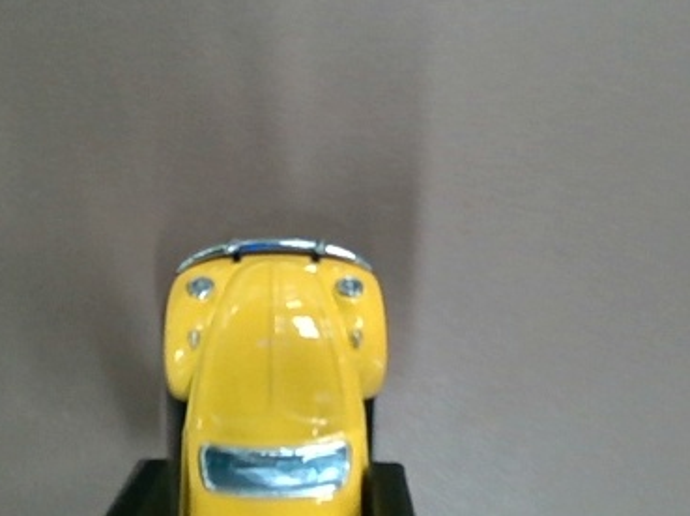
Prompt: Give the depth of the car near 277,425 relative to the camera. Measure in m.
Response: About 0.139 meters

Prompt: Let me know the depth of the point at 505,131. Measure in m.
Response: About 0.158 meters

Prompt: Which is the more faraway one, the point at 567,262 or the point at 333,372?
Response: The point at 567,262

Prompt: Find out if the point at 268,202 is farther than 0.06 meters from the camera
Yes or no?
Response: Yes

Prompt: i need the depth for the point at 148,86
Measure in m.
Response: About 0.147 meters

Prompt: Taking depth into account, what's the distance between the car near 277,425 and the point at 505,131 (m)?
Response: About 0.079 meters

Prompt: what is distance of the point at 19,341 to the camera
Measure in m.
Response: About 0.155 meters

